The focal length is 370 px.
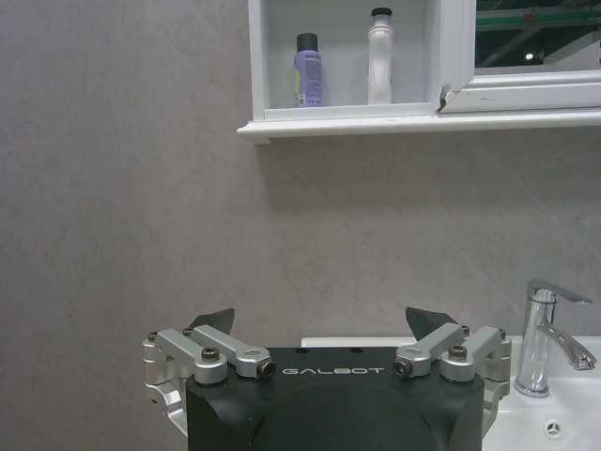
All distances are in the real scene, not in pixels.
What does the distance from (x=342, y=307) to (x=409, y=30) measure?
49.4 cm

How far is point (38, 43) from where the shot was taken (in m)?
0.652

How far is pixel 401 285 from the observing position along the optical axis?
0.665 m

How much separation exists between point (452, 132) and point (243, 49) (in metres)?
0.383

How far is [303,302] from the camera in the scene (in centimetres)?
68.3

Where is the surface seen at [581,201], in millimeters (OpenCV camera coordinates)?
(478, -49, 623)

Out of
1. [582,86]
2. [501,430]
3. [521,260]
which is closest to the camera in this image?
[582,86]

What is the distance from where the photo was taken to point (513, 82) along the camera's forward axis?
0.501 meters

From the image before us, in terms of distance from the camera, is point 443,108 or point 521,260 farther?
point 521,260

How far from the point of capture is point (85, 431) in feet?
2.477

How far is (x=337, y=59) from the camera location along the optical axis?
2.059 ft

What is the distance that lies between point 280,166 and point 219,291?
25.9cm

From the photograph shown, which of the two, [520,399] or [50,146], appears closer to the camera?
[520,399]

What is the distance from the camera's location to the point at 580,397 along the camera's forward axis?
23.09 inches

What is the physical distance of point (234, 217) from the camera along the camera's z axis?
0.672 meters

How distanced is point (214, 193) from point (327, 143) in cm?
22.0

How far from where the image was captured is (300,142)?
0.644 meters

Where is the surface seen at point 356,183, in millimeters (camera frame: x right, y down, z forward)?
(95, -82, 646)

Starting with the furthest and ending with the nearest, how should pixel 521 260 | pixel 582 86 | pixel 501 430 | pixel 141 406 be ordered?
1. pixel 141 406
2. pixel 521 260
3. pixel 501 430
4. pixel 582 86

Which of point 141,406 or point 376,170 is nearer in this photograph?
point 376,170

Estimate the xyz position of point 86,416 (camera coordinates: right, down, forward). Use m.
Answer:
(-0.441, 0.382, 0.749)

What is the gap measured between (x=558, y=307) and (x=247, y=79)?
68.1 cm

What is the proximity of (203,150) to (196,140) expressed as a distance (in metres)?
0.022
